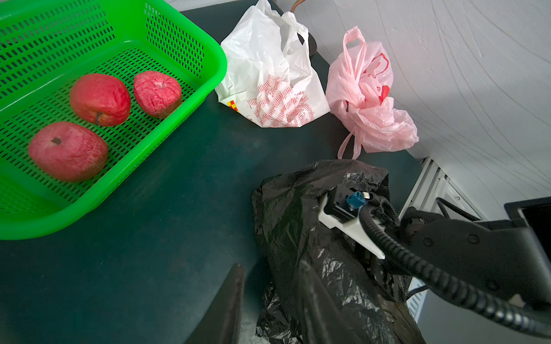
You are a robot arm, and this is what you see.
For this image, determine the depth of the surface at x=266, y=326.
Approx. 25.8 centimeters.
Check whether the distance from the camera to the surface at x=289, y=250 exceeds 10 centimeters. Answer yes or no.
Yes.
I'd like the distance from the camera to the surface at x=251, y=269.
Approx. 32.5 centimeters.
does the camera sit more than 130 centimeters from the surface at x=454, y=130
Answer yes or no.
No.
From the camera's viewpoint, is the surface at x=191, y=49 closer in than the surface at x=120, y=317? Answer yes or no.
No.
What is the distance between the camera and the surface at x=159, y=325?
Approx. 26.4 centimeters.
